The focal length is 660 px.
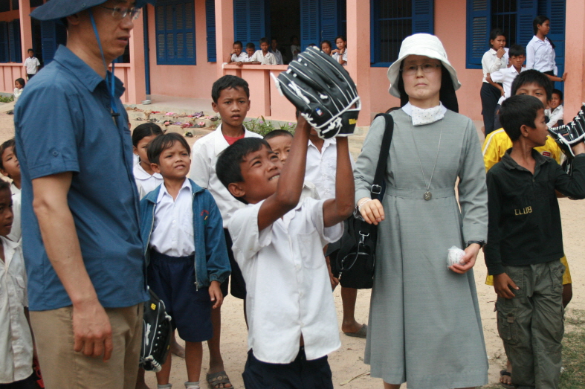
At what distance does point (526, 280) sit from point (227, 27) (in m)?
10.3

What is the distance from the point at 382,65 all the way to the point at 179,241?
9.24 m

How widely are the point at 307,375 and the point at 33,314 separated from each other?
98cm

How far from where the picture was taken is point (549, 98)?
3.75 metres

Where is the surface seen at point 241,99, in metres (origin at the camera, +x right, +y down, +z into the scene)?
(-0.29, -0.55, 3.84)

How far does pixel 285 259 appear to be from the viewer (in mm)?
2424

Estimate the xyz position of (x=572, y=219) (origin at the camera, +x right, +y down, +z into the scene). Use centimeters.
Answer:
(283, 26, 657)

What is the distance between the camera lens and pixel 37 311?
1.95m

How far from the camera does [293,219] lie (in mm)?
2476

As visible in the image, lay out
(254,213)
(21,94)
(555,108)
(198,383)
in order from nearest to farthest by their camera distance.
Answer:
(21,94), (254,213), (198,383), (555,108)

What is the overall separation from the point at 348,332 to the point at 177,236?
1.47 m

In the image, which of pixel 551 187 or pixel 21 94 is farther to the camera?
pixel 551 187

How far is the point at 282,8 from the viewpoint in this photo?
55.8 feet

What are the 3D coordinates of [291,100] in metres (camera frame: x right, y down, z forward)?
(0.00, -0.29, 2.02)

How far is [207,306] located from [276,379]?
1.15 meters

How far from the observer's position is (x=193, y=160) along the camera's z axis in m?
3.77

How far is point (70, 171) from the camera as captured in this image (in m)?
1.87

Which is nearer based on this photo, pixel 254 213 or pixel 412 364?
pixel 254 213

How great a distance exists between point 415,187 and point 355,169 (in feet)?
0.92

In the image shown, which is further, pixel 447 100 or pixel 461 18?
pixel 461 18

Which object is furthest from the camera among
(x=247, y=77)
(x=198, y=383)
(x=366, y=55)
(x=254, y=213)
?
(x=247, y=77)

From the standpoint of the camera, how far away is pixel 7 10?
82.6 feet

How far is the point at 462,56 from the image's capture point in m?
10.9
